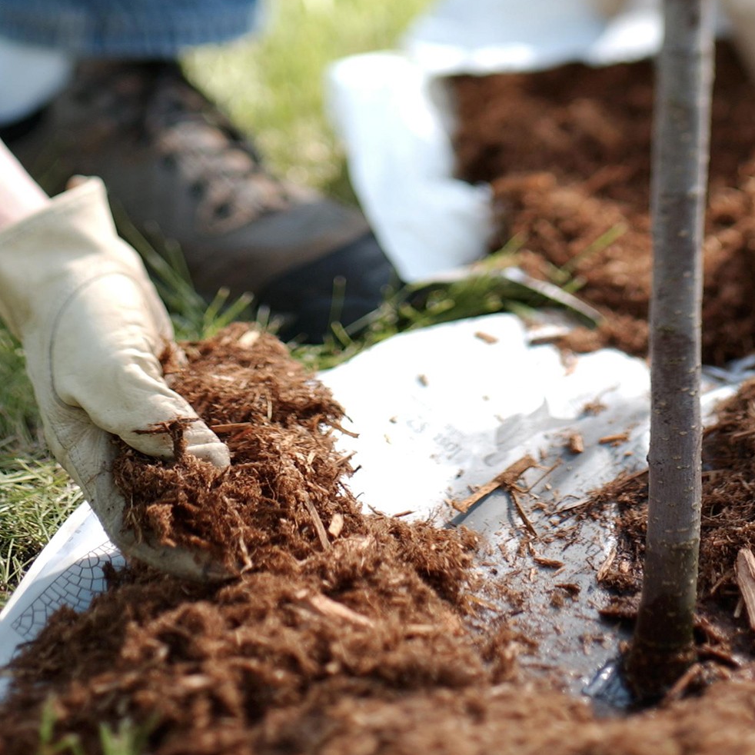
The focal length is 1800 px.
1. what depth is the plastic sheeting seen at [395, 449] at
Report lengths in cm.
99.1 centimetres
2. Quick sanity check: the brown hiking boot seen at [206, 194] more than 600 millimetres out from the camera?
yep
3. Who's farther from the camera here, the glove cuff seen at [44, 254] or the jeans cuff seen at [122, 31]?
the jeans cuff
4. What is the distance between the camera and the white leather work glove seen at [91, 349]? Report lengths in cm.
93.3 centimetres
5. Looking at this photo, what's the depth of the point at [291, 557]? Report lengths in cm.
89.0 centimetres
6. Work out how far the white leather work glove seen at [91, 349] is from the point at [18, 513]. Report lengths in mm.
119 millimetres
